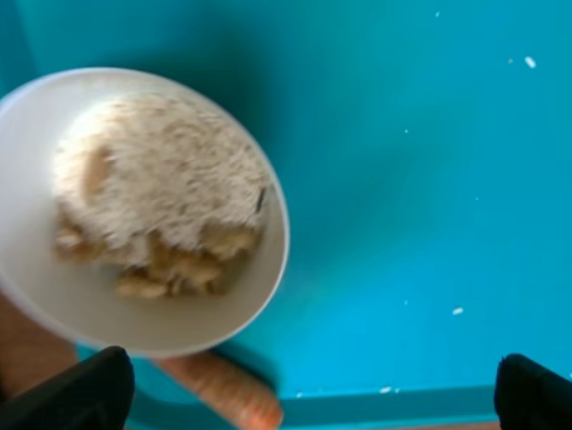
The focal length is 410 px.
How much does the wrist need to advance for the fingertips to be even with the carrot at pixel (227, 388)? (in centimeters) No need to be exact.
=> 9 cm.
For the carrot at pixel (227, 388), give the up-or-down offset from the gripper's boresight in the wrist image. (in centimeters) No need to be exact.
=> Down 10 cm.
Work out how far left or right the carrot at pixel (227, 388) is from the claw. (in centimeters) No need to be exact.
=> Left 5 cm.
